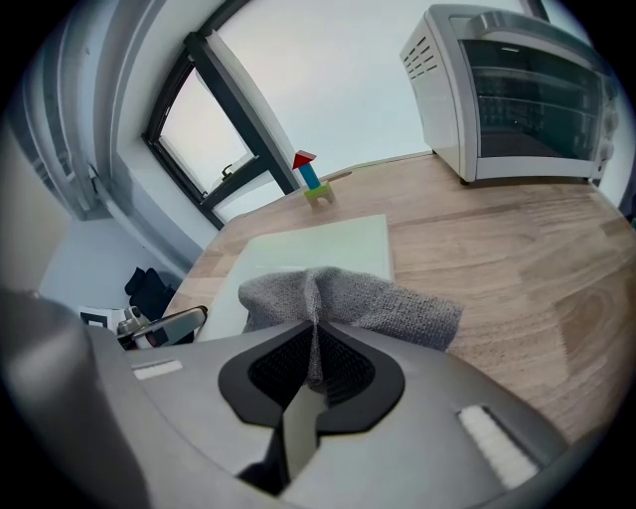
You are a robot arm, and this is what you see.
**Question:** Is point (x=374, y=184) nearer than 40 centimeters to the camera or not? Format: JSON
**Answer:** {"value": true}

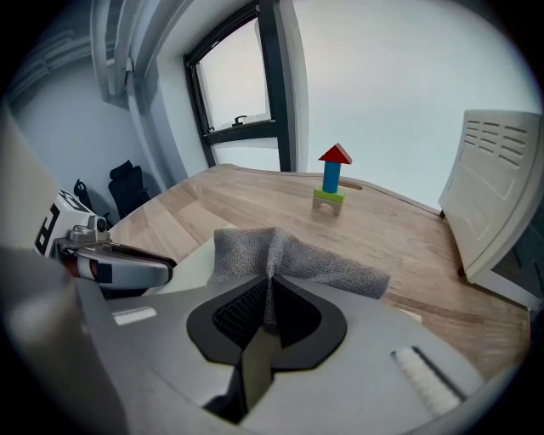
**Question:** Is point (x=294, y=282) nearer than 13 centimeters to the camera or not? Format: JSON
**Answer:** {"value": true}

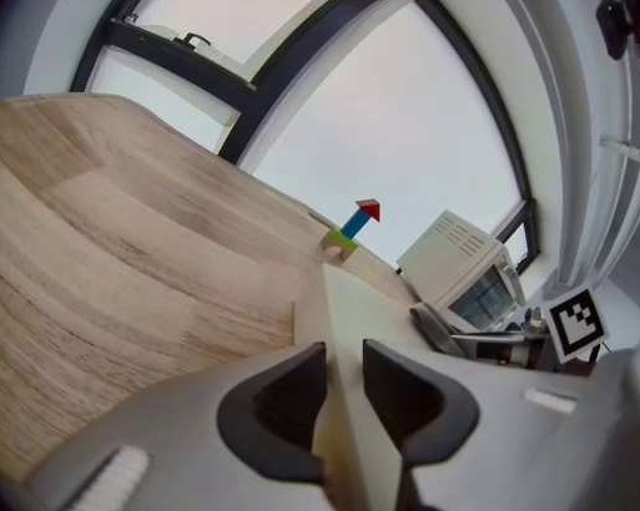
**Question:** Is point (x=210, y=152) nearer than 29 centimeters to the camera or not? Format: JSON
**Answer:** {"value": false}

